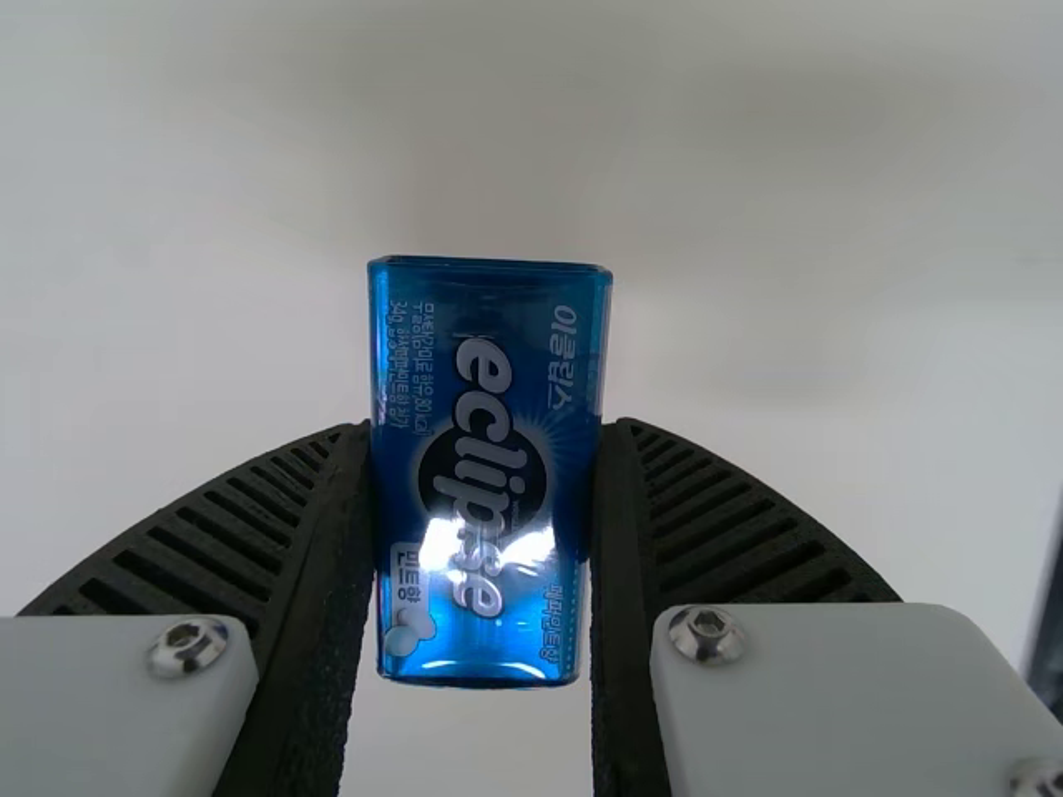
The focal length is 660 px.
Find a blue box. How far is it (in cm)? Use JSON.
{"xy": [489, 347], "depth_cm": 10.1}
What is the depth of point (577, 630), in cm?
11.2
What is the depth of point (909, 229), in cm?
17.7
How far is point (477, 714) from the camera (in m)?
0.223
